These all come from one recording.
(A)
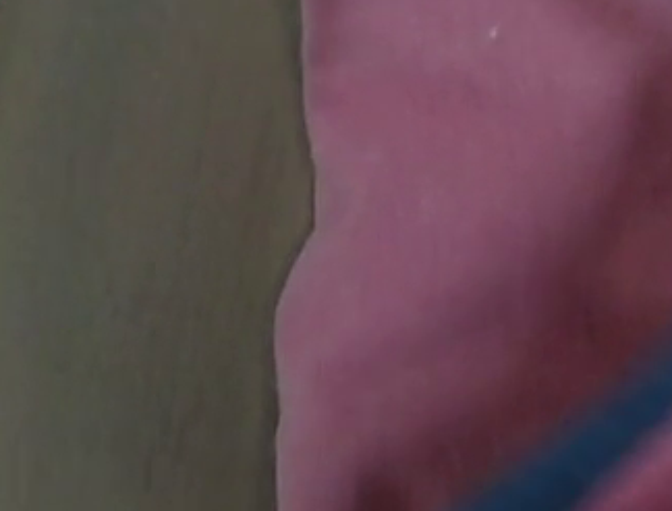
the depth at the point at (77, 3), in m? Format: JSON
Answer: {"answer_m": 0.209}
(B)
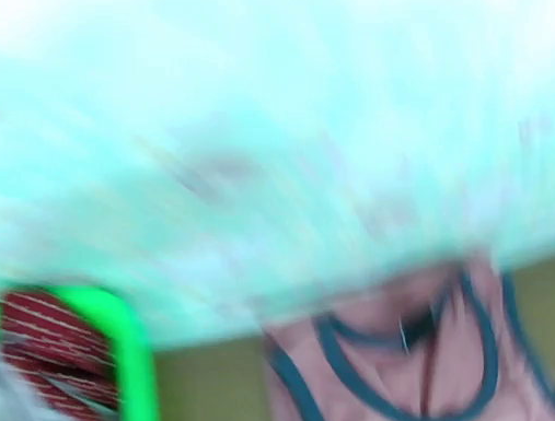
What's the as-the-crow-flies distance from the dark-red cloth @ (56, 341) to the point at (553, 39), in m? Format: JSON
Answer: {"answer_m": 0.525}
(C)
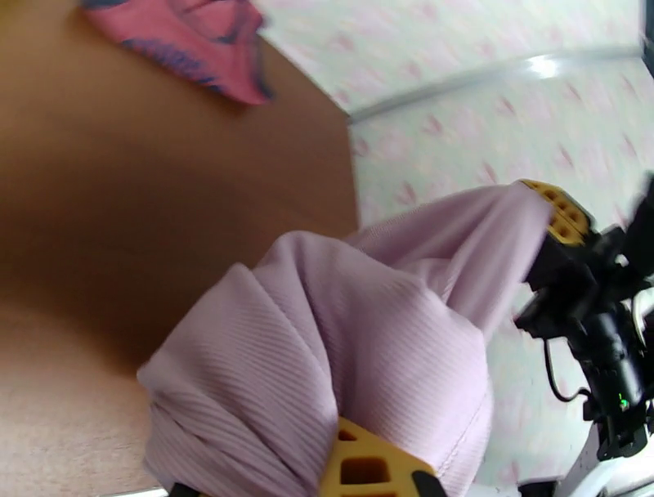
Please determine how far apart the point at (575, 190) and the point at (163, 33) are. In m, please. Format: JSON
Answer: {"answer_m": 0.798}
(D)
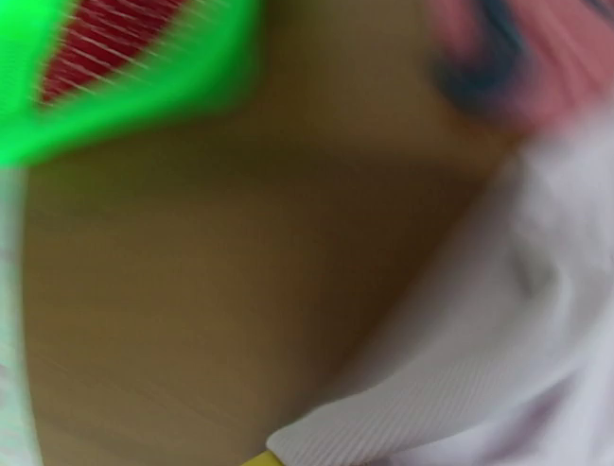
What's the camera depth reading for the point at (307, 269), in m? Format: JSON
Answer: {"answer_m": 0.247}
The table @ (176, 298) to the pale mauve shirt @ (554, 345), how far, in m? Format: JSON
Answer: {"answer_m": 0.253}
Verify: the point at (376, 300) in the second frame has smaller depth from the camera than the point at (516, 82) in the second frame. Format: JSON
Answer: {"answer": false}
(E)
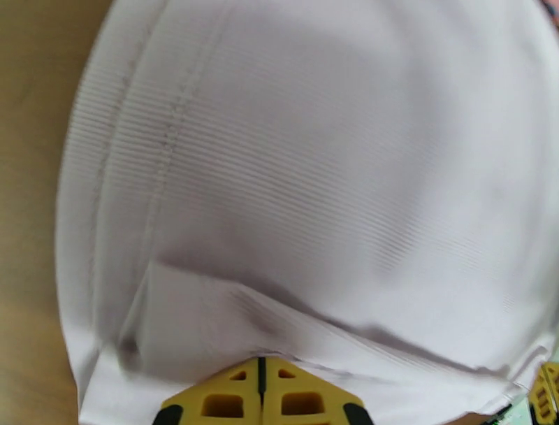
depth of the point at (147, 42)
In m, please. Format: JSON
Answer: {"answer_m": 0.063}
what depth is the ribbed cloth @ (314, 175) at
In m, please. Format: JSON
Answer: {"answer_m": 0.083}
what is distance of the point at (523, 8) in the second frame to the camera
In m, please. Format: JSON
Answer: {"answer_m": 0.297}
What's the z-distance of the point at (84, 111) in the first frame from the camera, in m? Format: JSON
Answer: {"answer_m": 0.204}
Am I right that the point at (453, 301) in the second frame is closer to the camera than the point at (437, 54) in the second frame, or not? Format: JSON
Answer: {"answer": false}
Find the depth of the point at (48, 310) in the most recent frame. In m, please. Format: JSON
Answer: {"answer_m": 0.084}
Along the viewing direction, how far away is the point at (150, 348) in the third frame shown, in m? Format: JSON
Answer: {"answer_m": 0.285}
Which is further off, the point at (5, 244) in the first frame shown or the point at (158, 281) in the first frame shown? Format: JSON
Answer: {"answer": "point at (5, 244) in the first frame shown"}
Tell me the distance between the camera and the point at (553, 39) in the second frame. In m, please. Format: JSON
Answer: {"answer_m": 0.326}
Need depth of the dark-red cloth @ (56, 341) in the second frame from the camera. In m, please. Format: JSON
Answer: {"answer_m": 0.371}
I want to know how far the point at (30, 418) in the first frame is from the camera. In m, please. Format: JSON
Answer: {"answer_m": 0.214}
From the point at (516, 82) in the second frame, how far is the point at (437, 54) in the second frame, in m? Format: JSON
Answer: {"answer_m": 0.101}
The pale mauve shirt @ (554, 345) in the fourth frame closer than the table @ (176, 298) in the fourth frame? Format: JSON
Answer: {"answer": true}
